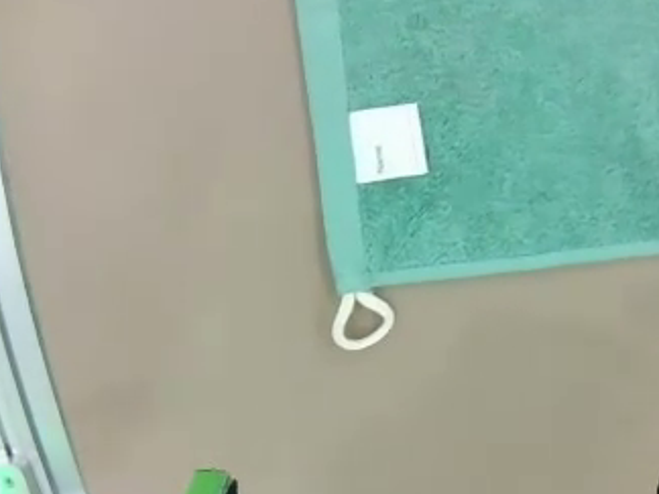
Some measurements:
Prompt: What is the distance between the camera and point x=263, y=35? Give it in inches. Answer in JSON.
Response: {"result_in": 12.6}

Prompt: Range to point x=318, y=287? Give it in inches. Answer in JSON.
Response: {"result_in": 13.6}

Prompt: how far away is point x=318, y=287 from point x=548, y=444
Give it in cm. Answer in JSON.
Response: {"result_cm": 14.5}

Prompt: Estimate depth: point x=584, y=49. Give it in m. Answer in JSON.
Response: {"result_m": 0.314}

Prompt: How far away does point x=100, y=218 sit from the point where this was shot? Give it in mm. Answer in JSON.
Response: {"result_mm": 342}

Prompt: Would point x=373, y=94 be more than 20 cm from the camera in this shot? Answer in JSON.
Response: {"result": true}

